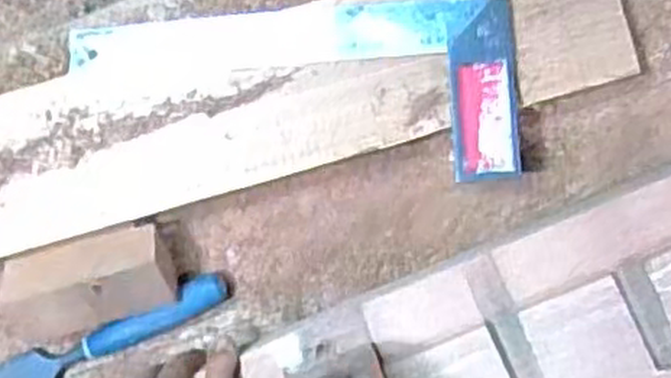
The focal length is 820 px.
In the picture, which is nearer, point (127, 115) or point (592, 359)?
point (592, 359)

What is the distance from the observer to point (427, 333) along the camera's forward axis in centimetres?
49.1

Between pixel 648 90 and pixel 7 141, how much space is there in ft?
1.475

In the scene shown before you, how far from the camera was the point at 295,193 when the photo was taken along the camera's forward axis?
602mm

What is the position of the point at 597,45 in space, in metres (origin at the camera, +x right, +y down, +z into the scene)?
(0.170, -0.093, 0.533)

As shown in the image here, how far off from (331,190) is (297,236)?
0.042 m

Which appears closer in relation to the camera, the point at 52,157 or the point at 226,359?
the point at 226,359

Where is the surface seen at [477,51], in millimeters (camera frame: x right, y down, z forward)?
(93, -90, 535)

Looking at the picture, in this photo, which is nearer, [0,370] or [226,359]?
[226,359]

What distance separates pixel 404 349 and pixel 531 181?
0.573 feet

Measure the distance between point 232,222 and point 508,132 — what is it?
0.211 metres

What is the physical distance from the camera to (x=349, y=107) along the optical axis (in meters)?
0.552

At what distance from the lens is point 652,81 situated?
582 millimetres

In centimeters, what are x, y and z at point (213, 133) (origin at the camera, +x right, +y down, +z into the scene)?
(-8.3, -3.8, 55.5)

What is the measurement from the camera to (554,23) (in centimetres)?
54.2

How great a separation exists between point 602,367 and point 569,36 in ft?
0.683

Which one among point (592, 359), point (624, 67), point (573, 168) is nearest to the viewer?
point (592, 359)

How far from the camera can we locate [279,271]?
605 mm

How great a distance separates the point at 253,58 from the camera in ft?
1.831

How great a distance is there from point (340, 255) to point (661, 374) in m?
0.226

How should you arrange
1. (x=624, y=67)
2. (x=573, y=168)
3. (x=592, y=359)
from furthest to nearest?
(x=573, y=168)
(x=624, y=67)
(x=592, y=359)

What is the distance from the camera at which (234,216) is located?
608 millimetres

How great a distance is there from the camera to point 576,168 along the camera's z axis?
59.0 centimetres
